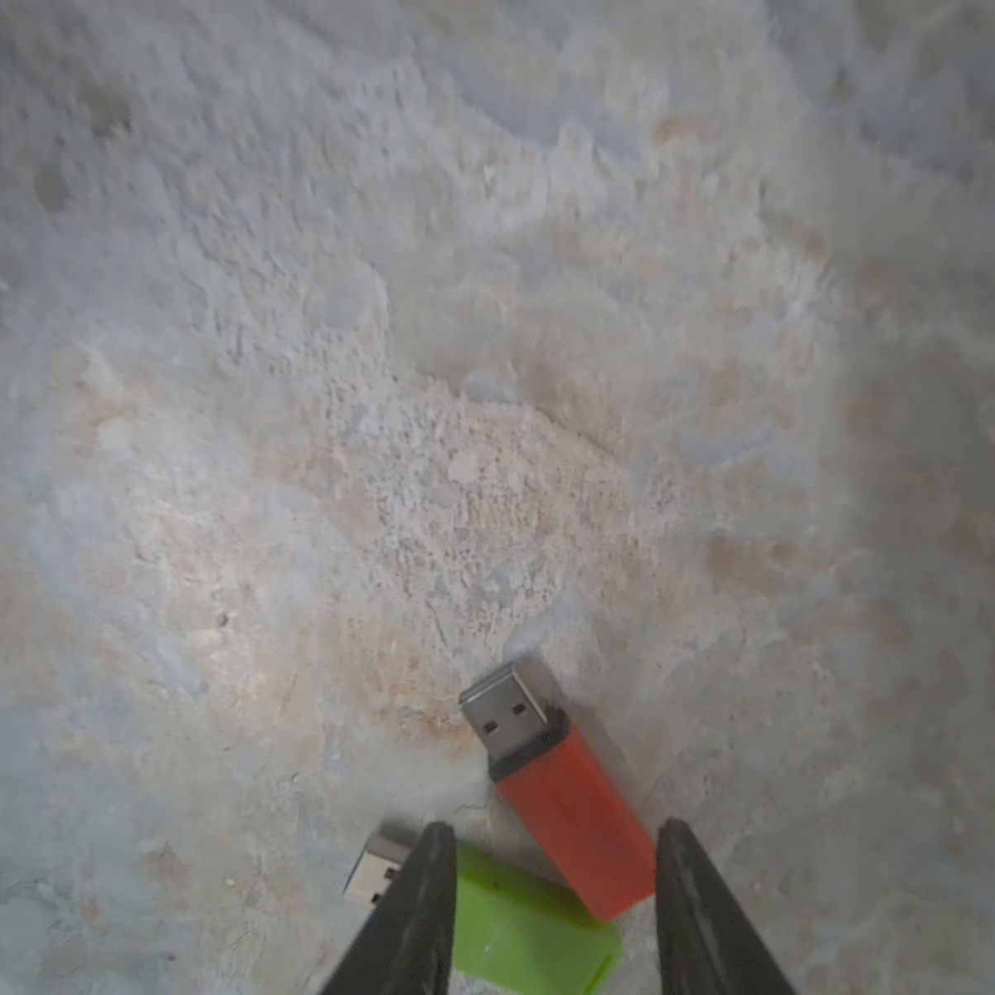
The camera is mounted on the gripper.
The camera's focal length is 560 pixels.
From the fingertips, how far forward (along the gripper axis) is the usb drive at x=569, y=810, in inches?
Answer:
0.4 inches forward.
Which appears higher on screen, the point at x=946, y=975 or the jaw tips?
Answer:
The jaw tips are higher in the photo.
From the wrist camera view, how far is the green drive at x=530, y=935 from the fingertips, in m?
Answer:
My estimate: 0.030 meters.
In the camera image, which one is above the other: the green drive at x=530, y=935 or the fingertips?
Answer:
In the camera image, the fingertips are above the green drive at x=530, y=935.
